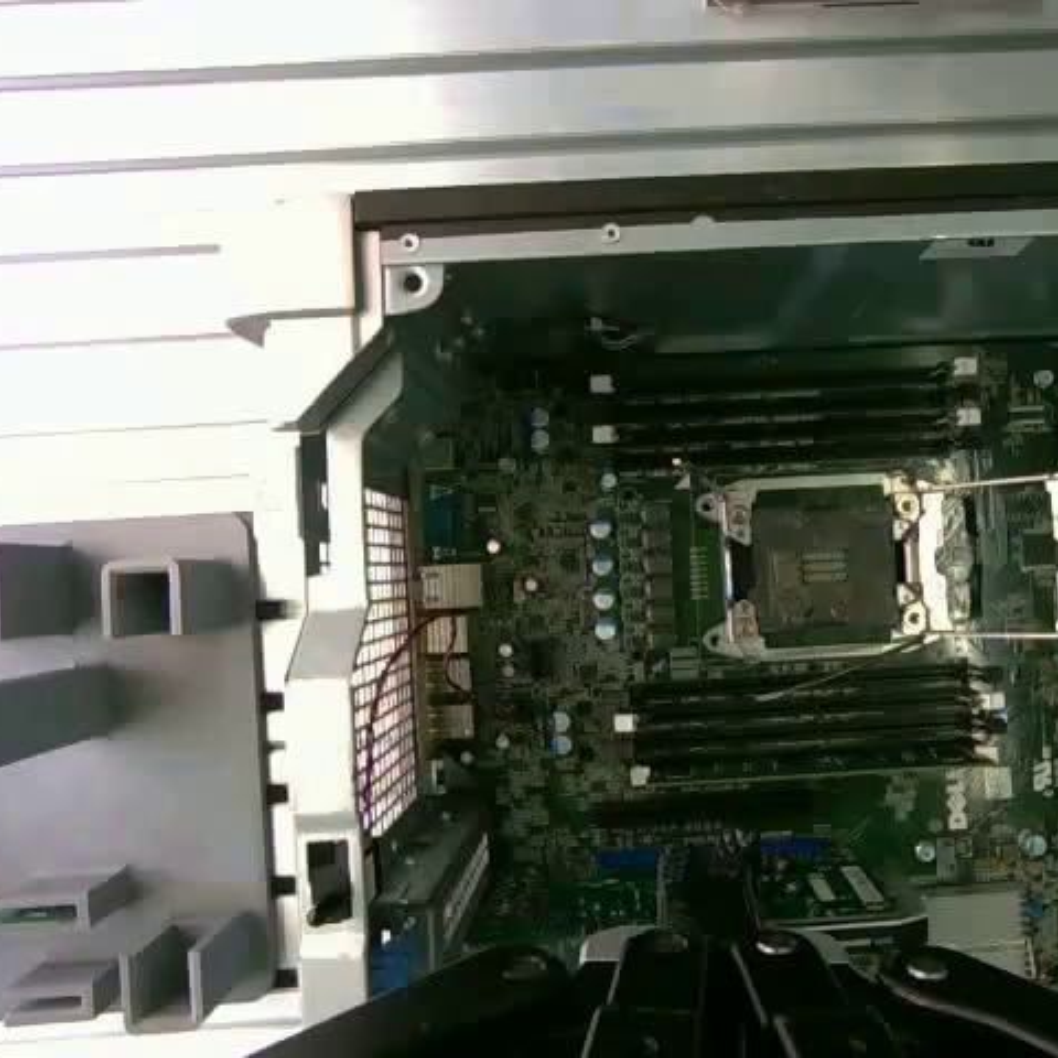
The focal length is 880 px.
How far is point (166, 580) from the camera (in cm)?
35.7
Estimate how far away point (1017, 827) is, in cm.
36.3
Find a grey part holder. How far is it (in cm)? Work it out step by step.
Position in the image: (9, 589)
Opposite edges: (13, 543), (13, 638)
Apparent size = 638 - 543 = 95 px
True size: about 3.7 cm
Depth = focal length * true size / apparent size = 880 * 3.7 / 95 = 34.3 cm
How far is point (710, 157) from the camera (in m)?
0.386
